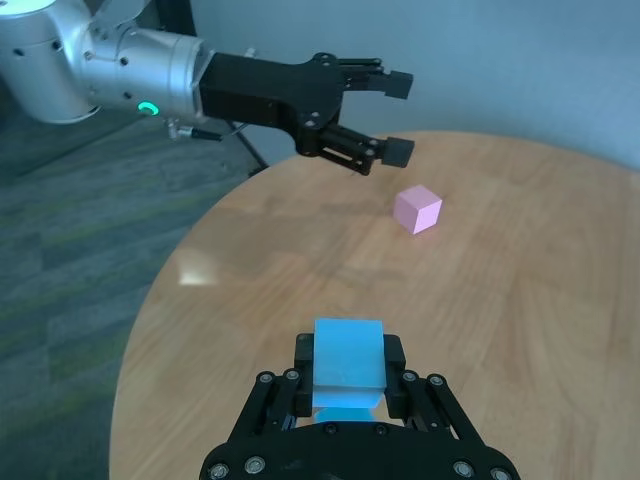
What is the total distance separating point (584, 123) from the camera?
1.642 feet

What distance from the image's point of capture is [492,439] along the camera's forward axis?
9.61 inches

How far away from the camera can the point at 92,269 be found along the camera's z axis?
4.429 feet

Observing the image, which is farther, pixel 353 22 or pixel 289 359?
pixel 353 22

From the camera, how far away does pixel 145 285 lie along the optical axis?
51.25 inches

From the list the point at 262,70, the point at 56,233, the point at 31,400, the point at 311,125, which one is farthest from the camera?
the point at 56,233

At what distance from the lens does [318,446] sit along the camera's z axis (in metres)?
0.100

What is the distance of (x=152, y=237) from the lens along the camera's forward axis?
1.469 metres

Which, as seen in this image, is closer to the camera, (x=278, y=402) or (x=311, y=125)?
(x=278, y=402)

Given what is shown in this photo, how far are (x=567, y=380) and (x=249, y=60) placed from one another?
31.7cm

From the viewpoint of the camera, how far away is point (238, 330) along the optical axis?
301 mm

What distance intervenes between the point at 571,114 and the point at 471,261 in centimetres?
31.0

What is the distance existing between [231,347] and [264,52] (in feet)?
4.156

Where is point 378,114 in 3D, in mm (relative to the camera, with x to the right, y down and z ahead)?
(131, -285, 880)

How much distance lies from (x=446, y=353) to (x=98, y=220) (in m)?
1.583

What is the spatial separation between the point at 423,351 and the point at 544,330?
0.098 meters

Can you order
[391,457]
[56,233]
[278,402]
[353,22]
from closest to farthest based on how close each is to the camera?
[391,457]
[278,402]
[353,22]
[56,233]

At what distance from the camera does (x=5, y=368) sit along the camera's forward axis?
1.084 meters

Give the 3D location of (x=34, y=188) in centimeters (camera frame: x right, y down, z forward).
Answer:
(-123.1, -23.2, 168.4)

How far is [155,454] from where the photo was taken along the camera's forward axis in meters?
0.238

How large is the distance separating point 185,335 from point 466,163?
0.363m

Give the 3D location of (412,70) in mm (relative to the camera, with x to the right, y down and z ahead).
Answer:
(174, -323, 739)

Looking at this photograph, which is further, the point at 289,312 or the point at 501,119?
the point at 501,119
